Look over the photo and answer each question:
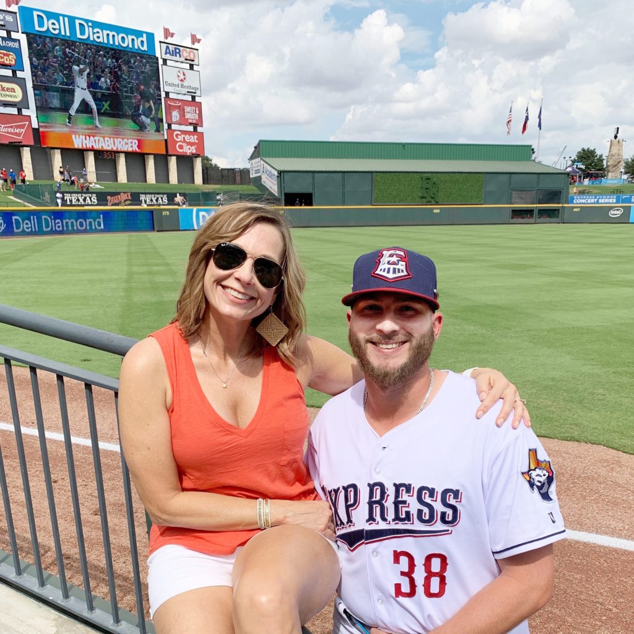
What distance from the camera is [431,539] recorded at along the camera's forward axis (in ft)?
5.74

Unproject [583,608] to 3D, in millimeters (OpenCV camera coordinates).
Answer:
(1389, 1522, 2734)

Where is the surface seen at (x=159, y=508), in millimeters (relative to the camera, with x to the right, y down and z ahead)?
(-587, 711, 1954)

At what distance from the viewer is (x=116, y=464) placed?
428 centimetres

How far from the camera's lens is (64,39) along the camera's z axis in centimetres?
4962

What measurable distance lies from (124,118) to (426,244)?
1731 inches

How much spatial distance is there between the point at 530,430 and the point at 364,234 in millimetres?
28605

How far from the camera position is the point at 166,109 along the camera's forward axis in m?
57.0

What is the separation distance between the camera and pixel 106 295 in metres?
11.2

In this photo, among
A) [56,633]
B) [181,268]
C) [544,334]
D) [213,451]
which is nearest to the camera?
[213,451]

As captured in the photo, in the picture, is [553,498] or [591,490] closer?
[553,498]

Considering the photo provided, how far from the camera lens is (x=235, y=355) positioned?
2244 millimetres

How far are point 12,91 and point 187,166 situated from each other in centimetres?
1906

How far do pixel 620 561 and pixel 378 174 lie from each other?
41.3 metres

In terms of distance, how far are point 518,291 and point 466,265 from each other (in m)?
4.36

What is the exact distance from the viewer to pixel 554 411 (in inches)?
203

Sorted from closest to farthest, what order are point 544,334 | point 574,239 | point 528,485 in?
point 528,485
point 544,334
point 574,239

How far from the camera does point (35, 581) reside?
259 centimetres

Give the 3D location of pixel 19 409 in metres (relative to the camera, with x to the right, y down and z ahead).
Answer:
(-3.08, 0.96, 5.44)

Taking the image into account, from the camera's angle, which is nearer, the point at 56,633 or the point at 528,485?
the point at 528,485

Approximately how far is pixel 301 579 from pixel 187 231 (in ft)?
108

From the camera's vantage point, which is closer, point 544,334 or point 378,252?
point 378,252

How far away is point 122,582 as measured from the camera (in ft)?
9.75
